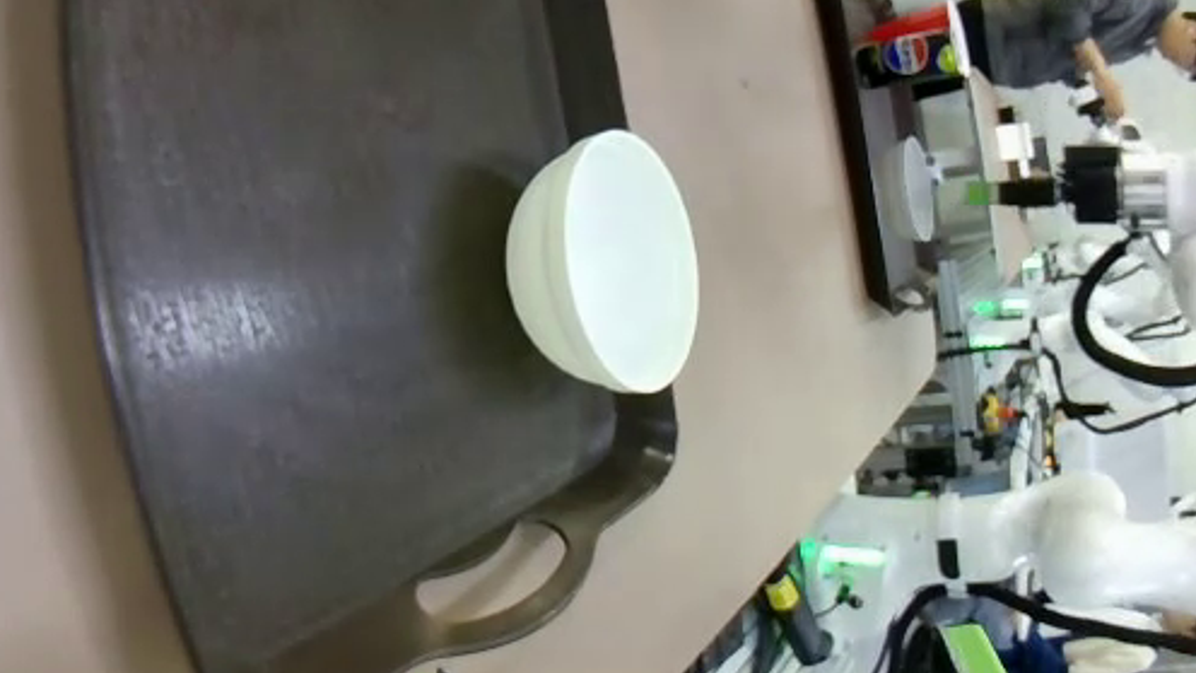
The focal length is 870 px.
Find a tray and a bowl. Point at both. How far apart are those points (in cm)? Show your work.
Tray: at (319, 92), depth: about 28.7 cm
Bowl: at (599, 247), depth: about 34.6 cm
Offset across the image: about 10.9 cm
Depth offset = 34.6 - 28.7 = 5.9 cm
Straight-line distance = sqrt(offset across the image^2 + depth offset^2) = sqrt(10.9^2 + 5.9^2) = 12.4 cm
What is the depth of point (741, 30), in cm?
65.9
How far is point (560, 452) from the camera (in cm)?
40.4
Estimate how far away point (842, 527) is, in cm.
109.9
